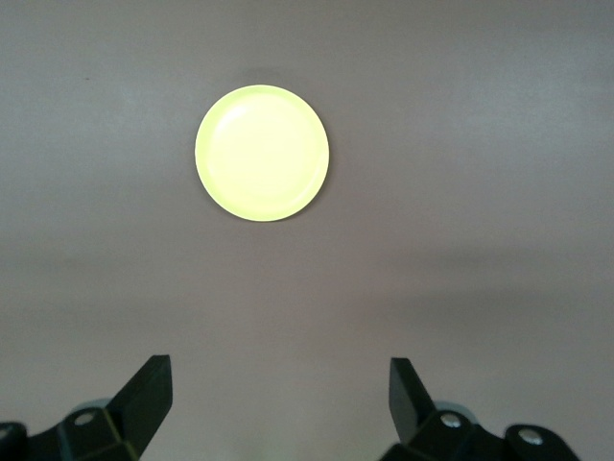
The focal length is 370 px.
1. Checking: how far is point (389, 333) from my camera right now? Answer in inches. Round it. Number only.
22
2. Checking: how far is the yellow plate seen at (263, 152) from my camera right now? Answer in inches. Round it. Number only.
20
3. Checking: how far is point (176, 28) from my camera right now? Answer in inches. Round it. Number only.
20
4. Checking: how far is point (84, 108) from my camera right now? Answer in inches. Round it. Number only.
20
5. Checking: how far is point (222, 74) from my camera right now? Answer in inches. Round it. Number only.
20
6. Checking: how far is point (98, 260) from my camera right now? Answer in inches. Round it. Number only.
22
